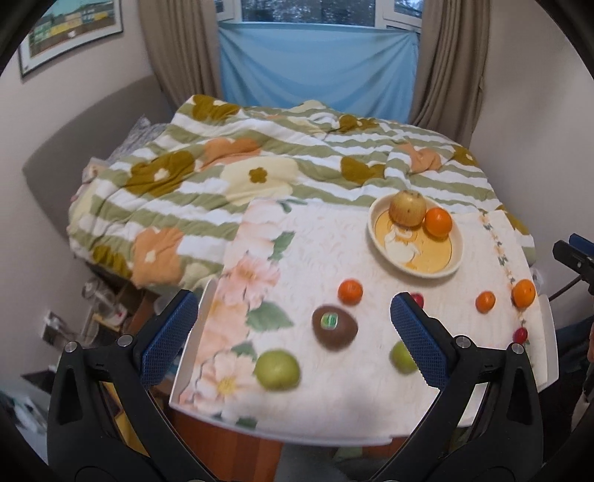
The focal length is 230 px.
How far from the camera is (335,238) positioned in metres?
0.401

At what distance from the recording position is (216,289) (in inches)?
12.95

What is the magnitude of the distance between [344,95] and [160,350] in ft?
5.333

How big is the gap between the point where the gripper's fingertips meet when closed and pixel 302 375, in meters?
0.199

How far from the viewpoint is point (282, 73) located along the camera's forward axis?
127.1 cm

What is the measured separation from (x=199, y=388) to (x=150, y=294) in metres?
0.675

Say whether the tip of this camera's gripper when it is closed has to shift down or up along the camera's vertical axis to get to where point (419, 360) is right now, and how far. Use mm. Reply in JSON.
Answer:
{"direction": "down", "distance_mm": 19}

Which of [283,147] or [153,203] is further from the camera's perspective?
[283,147]

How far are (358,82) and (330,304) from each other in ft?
4.818

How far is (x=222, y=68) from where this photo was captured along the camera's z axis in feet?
4.095

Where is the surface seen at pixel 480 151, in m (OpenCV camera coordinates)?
(1.142, -0.466, 1.009)

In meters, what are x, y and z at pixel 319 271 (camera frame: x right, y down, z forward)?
(0.037, 0.071, 0.358)

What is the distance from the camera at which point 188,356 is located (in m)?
0.240

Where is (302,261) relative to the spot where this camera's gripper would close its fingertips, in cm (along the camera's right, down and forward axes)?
(1.2, 2.3, 23.9)

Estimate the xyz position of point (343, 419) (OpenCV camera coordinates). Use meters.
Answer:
(0.060, 0.242, 0.205)

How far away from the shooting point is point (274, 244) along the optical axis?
0.396 metres

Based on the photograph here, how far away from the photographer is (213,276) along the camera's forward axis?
59.1 cm

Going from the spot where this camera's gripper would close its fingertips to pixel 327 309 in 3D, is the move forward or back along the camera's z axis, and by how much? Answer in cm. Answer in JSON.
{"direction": "forward", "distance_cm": 15.0}

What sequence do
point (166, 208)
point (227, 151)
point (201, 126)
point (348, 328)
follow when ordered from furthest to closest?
1. point (201, 126)
2. point (227, 151)
3. point (166, 208)
4. point (348, 328)

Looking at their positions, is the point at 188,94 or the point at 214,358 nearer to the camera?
the point at 214,358

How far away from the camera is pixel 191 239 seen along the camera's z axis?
641mm

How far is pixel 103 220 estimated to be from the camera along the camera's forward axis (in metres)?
0.640

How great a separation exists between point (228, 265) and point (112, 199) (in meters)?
0.678

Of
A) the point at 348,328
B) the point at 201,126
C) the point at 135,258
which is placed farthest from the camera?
the point at 201,126

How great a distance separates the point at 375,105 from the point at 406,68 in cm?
37.1

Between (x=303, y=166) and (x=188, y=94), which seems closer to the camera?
(x=303, y=166)

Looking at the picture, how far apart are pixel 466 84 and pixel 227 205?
154.9cm
